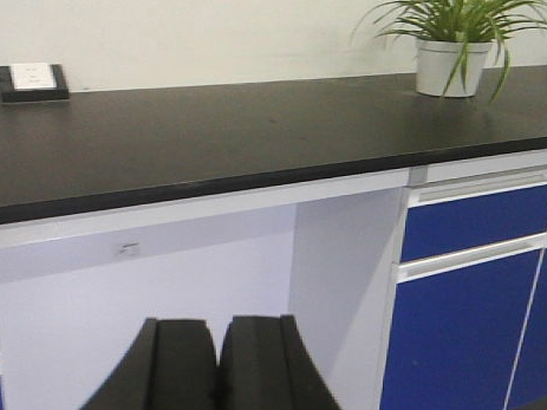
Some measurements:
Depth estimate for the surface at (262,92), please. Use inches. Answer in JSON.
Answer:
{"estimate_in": 57.8}
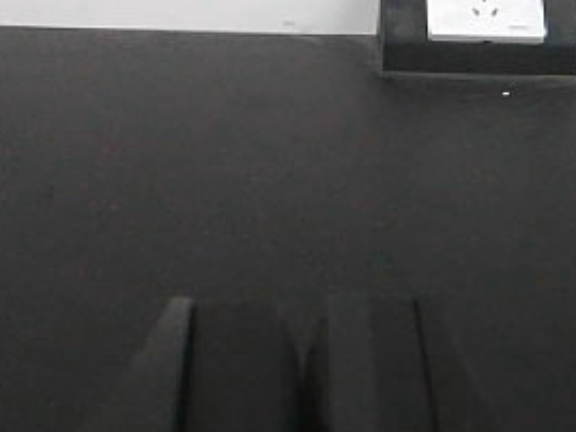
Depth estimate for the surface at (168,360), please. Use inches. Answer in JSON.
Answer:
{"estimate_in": 4.2}
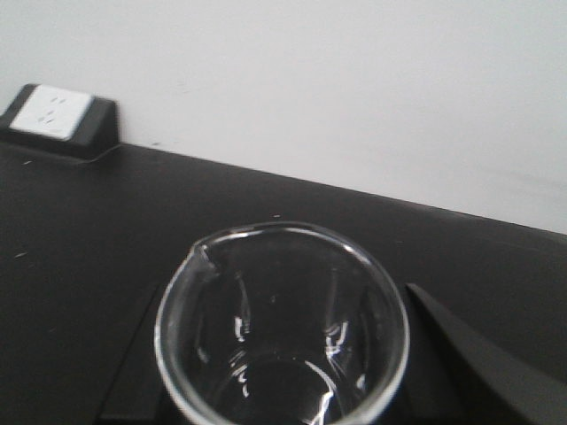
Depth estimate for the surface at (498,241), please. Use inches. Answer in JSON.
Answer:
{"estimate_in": 22.5}
